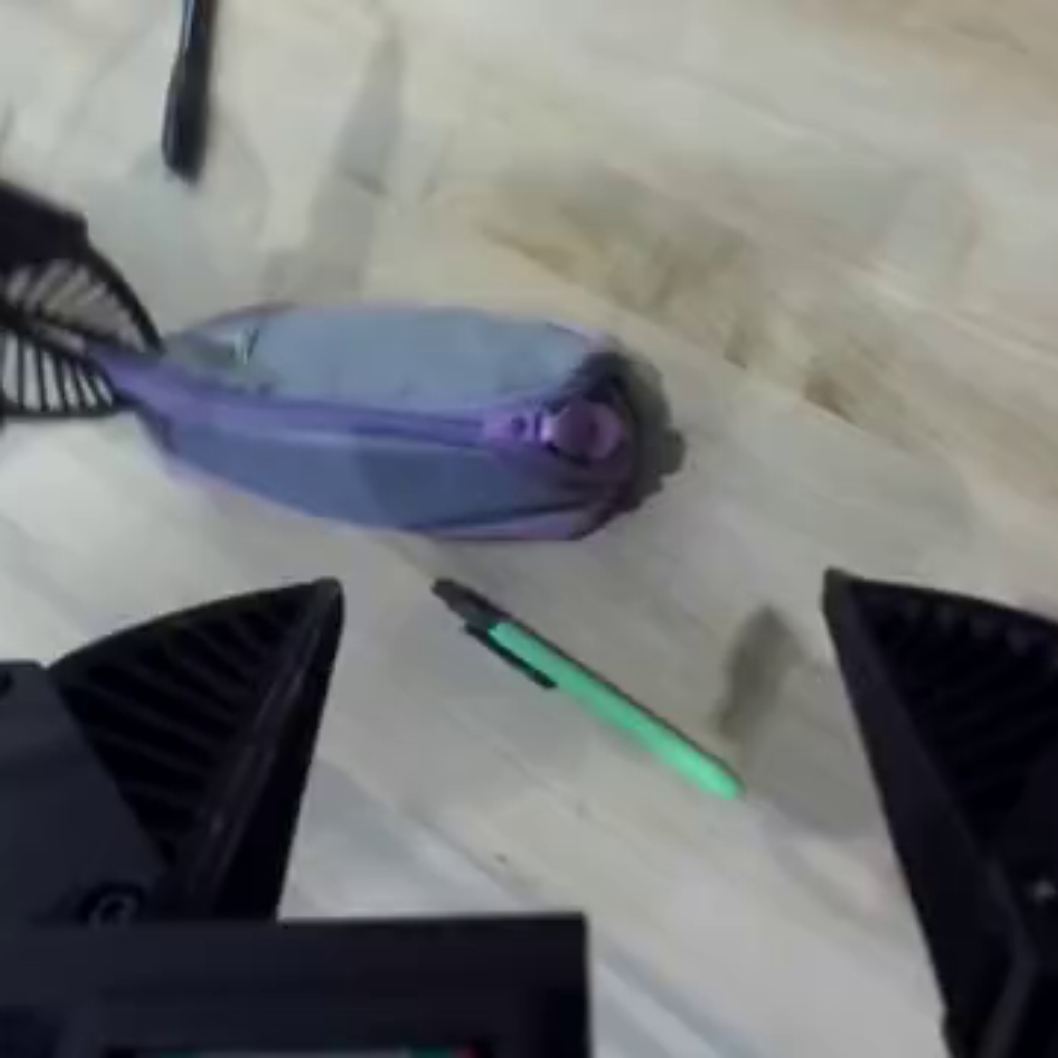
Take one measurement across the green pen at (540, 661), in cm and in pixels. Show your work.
Real size ~ 14.6 cm
Edge pixels: (432, 587), (735, 795)
Size in the image = sqrt((735 - 432)**2 + (795 - 587)**2) = 368 px
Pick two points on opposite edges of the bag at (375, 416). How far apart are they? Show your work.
Real size ~ 8.2 cm
Edge pixels: (370, 523), (381, 306)
Size in the image = sqrt((381 - 370)**2 + (523 - 306)**2) = 217 px
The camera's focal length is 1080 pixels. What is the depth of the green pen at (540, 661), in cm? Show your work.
Distance from the camera = focal length * real size / size in the image = 1080 * 14.6 / 368 = 42.8 cm
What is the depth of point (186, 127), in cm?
50.7
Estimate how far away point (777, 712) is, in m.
0.40
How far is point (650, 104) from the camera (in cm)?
43.5
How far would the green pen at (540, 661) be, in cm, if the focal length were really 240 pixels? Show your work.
Distance from the camera = focal length * real size / size in the image = 240 * 14.6 / 368 = 9.5 cm
